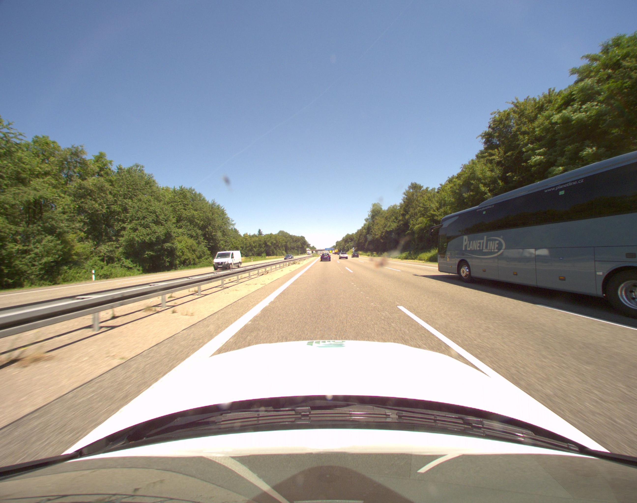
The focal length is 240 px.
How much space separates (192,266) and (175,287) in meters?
41.7

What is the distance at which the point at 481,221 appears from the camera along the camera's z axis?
10.0 meters

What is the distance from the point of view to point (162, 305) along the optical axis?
24.9ft

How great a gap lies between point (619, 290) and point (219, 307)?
983 centimetres

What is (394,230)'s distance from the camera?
200 ft

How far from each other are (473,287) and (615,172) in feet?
17.8

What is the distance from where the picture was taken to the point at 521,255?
7.88 metres

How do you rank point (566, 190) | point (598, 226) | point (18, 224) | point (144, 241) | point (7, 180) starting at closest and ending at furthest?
point (598, 226), point (566, 190), point (18, 224), point (7, 180), point (144, 241)

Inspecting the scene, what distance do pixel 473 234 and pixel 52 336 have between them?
44.3 ft

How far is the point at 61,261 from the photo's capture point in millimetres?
25160

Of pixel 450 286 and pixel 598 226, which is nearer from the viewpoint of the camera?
pixel 598 226

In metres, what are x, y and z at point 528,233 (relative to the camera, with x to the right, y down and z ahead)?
(6.53, -0.52, 7.58)

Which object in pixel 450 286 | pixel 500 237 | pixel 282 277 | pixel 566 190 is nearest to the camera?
pixel 566 190

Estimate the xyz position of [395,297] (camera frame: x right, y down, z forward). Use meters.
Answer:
(2.46, 1.59, 8.11)

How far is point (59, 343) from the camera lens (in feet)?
12.9

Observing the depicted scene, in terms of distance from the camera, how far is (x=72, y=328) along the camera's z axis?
5246mm

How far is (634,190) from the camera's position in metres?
5.09

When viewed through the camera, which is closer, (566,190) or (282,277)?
(566,190)

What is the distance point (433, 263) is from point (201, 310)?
27.2 metres

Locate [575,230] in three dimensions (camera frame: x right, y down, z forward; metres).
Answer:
(6.55, -0.50, 6.19)

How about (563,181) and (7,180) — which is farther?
(7,180)

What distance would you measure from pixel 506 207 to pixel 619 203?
3.29 metres

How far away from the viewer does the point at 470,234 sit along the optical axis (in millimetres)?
10552
